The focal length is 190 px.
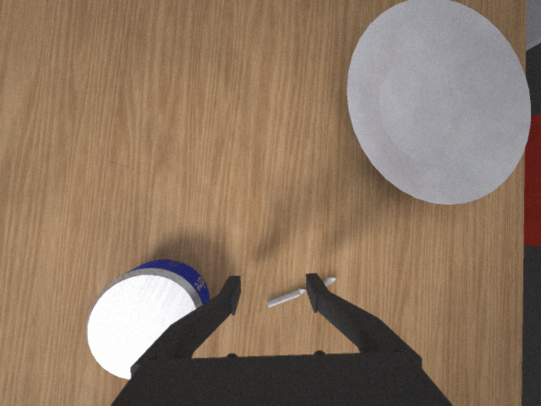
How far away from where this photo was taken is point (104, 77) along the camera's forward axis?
0.18 m

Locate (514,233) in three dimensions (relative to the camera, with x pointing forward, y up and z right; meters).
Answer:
(0.232, -0.037, 0.297)

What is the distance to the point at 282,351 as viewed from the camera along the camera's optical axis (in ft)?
0.63

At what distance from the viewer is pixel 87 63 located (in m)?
0.18

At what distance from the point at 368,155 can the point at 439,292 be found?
7.01 inches

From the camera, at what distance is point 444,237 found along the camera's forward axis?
0.718 feet

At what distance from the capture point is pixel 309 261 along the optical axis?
198 millimetres

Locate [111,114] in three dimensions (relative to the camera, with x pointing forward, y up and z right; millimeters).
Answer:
(177, 82, -148)

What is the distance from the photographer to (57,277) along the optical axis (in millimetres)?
168

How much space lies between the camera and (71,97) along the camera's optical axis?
6.83 inches

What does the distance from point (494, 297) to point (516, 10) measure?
0.36 meters

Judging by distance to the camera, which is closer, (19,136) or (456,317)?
(19,136)

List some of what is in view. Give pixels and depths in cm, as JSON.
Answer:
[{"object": "can", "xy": [140, 311], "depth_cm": 14.3}, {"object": "plate", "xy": [439, 101], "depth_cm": 21.9}]

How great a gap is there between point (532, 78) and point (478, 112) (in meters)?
2.12

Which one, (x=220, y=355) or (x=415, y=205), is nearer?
(x=220, y=355)

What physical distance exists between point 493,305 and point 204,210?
1.144 feet

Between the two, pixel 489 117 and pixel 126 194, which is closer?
pixel 126 194

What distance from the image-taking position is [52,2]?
174 millimetres
